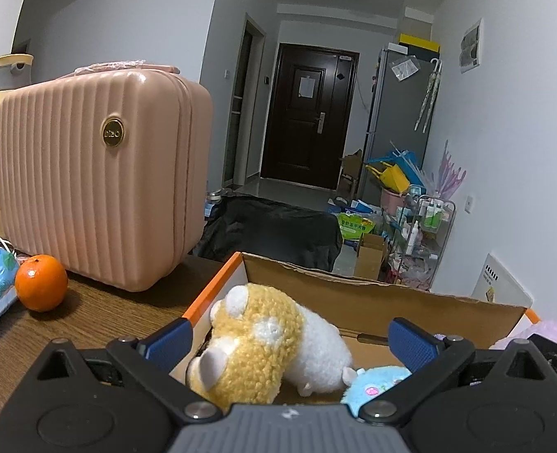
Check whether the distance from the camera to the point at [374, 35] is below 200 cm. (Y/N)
N
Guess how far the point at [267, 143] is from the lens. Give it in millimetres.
About 4597 mm from the camera.
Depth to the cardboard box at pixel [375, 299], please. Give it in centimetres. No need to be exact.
28 cm or so.
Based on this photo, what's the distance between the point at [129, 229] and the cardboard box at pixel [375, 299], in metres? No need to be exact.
Just about 0.25 m.
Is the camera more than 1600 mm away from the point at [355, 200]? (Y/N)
Y
